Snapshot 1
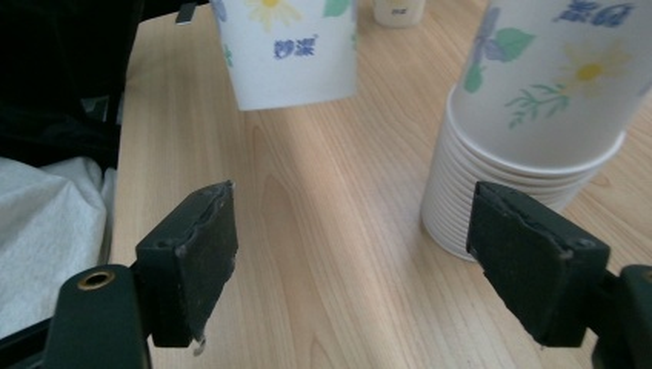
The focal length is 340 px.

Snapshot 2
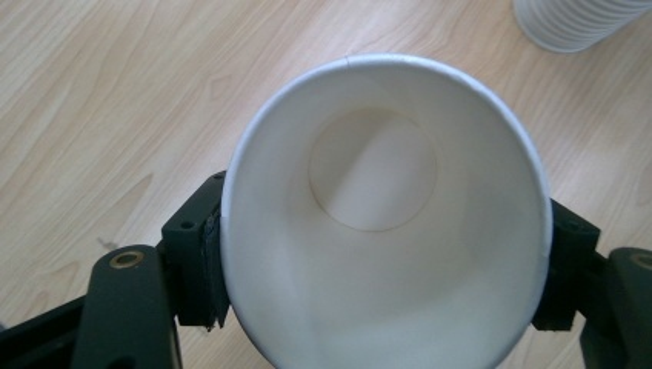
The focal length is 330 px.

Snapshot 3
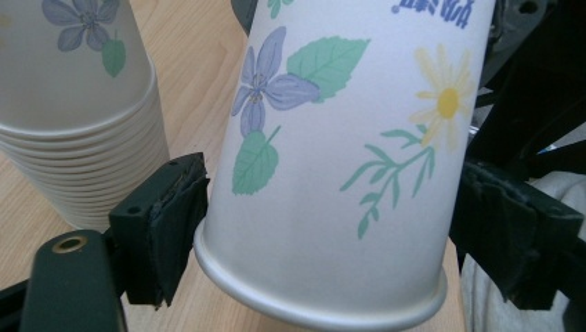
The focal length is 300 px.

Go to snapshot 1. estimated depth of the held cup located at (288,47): 12.3 cm
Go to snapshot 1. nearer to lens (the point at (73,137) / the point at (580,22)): the point at (580,22)
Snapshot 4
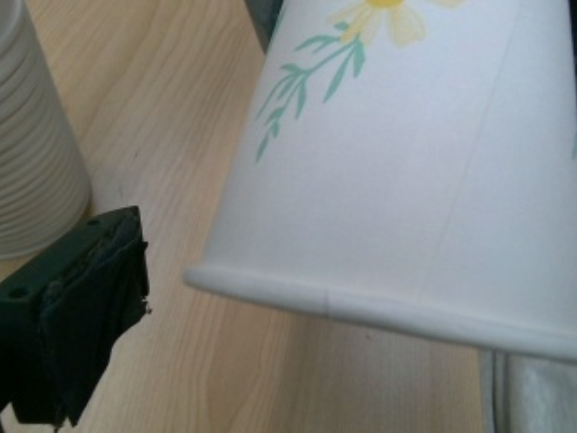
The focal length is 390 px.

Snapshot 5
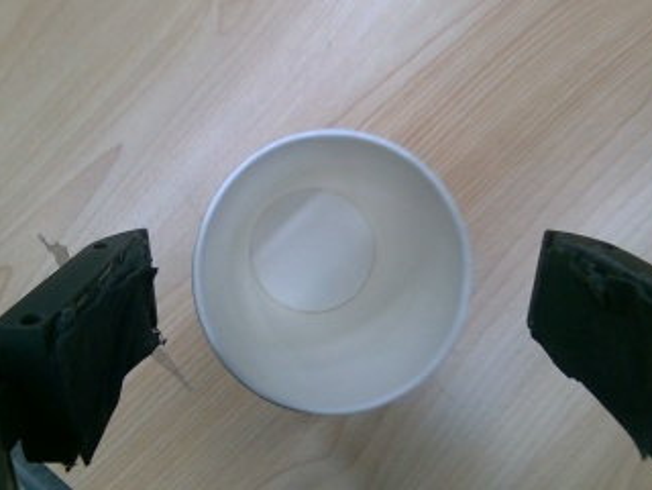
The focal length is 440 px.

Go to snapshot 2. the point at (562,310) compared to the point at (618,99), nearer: the point at (562,310)
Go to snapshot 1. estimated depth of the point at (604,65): 10.0 cm
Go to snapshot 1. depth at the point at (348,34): 12.7 cm
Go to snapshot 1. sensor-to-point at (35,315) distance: 18.9 cm
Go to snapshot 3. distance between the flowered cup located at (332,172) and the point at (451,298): 21.1 cm
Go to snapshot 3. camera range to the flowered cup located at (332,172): 5.3 cm
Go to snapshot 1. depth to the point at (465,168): 15.4 cm
